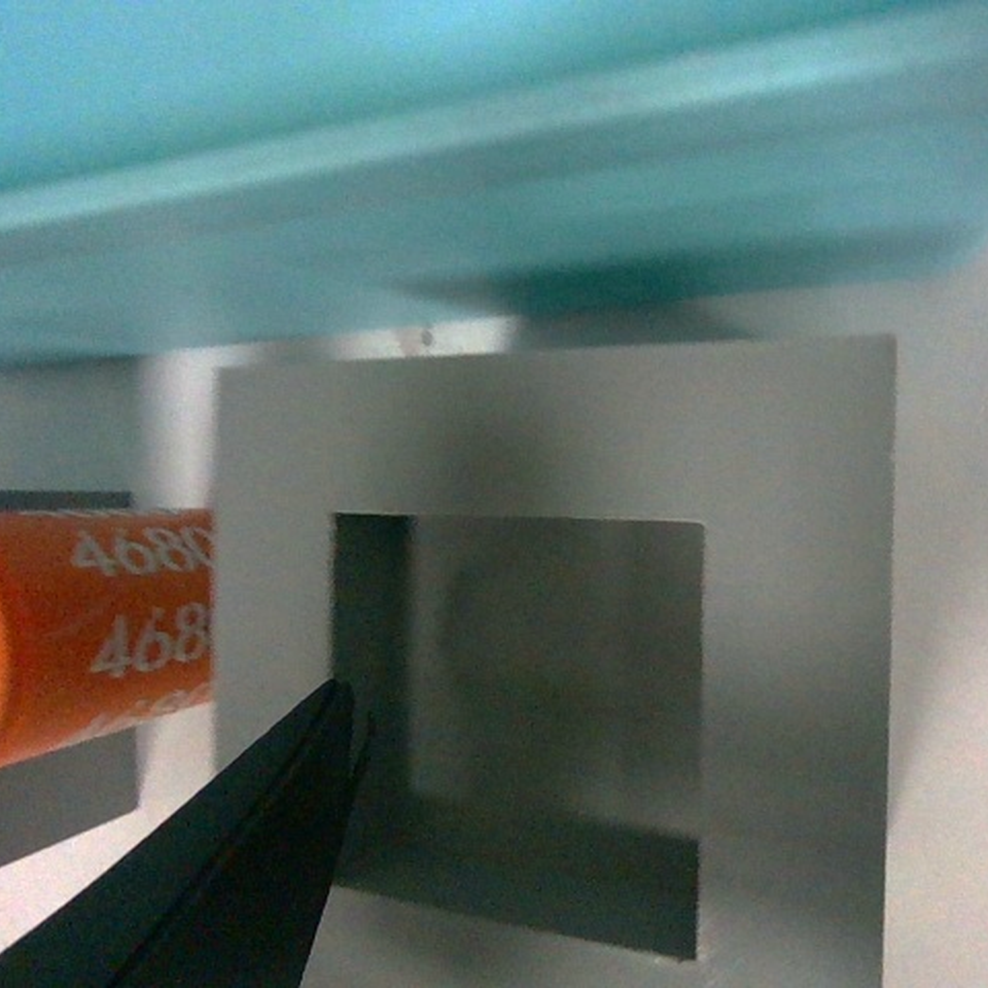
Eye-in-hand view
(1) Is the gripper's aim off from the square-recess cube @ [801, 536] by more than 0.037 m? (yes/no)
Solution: no
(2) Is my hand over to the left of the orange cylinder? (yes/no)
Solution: no
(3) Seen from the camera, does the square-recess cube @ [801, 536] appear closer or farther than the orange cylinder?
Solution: closer
